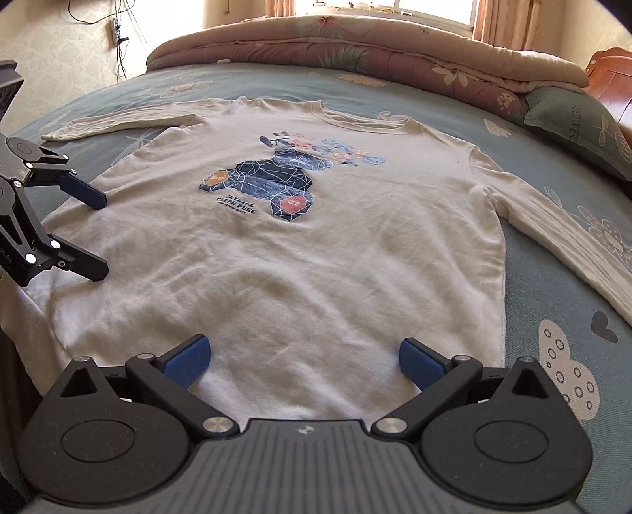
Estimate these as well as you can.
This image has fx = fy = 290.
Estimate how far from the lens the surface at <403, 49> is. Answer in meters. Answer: 0.703
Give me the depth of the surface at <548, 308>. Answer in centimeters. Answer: 17.1
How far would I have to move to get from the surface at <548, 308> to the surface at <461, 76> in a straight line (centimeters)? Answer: 84.6
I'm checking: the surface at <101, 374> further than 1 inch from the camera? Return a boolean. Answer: true
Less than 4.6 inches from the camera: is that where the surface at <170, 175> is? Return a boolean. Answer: false
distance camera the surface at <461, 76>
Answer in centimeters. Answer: 66.2
